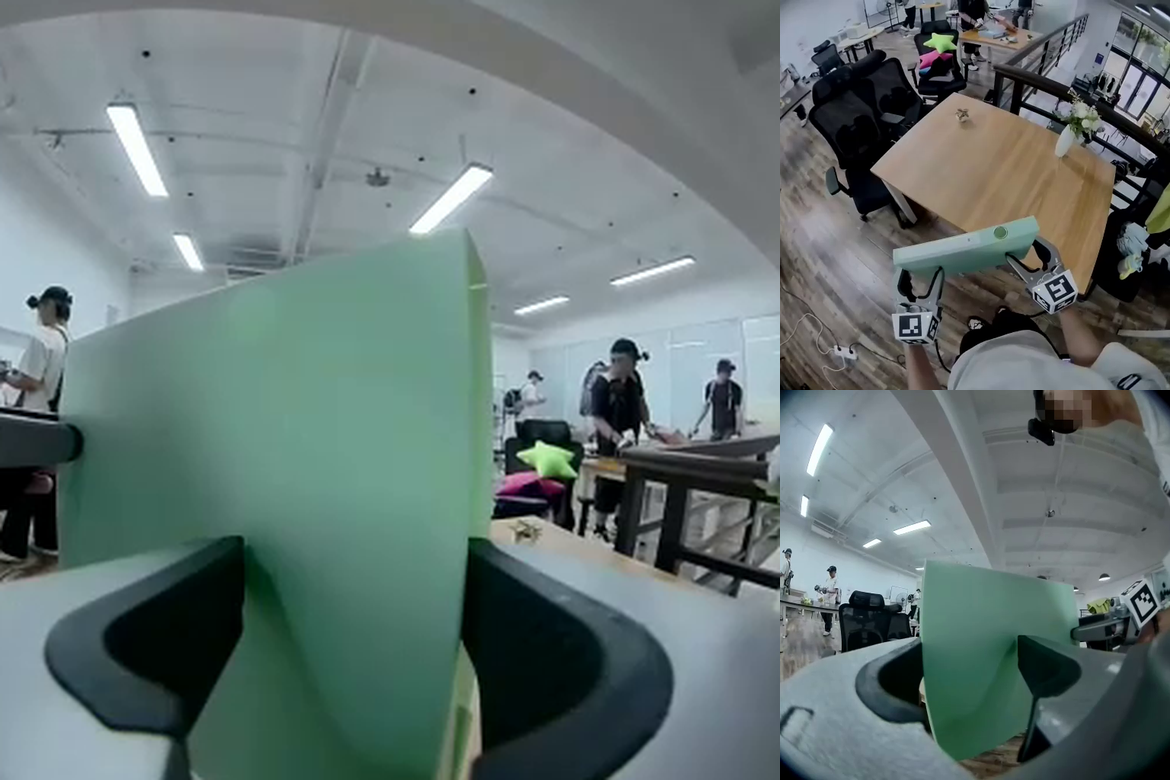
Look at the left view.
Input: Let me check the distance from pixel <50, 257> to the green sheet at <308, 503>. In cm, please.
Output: about 486.8 centimeters
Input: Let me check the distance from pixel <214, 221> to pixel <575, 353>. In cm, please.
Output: about 629.2 centimeters
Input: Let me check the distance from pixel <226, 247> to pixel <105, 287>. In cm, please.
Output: about 197.8 centimeters
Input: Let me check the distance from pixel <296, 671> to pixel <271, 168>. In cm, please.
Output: about 402.0 centimeters
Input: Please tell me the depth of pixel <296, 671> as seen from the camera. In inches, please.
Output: about 3.4 inches
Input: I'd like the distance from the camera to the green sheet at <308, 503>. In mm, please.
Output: about 88 millimeters
